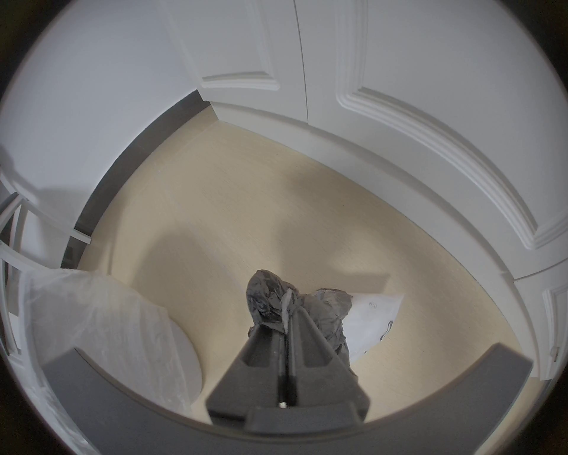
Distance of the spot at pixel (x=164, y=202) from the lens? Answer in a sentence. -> It's about 0.327 m away.
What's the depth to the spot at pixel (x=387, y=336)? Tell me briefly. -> Depth: 0.160 m.
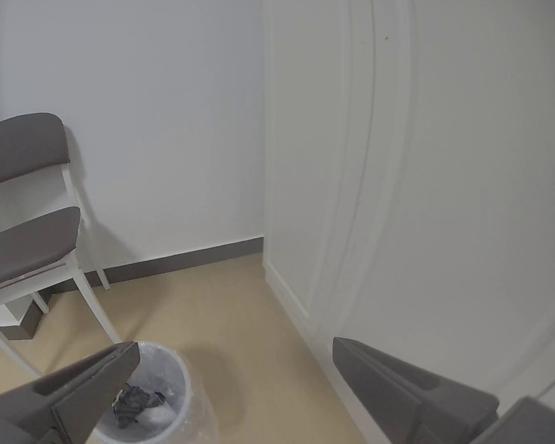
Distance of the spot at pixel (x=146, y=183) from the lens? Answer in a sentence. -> It's about 0.711 m away.
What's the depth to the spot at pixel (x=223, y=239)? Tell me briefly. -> Depth: 0.994 m.
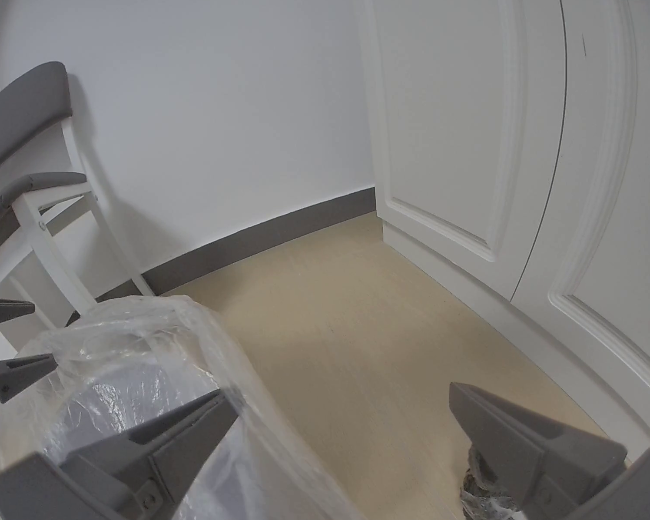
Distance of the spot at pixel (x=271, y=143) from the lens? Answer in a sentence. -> It's about 0.606 m away.
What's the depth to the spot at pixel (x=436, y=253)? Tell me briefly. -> Depth: 0.445 m.
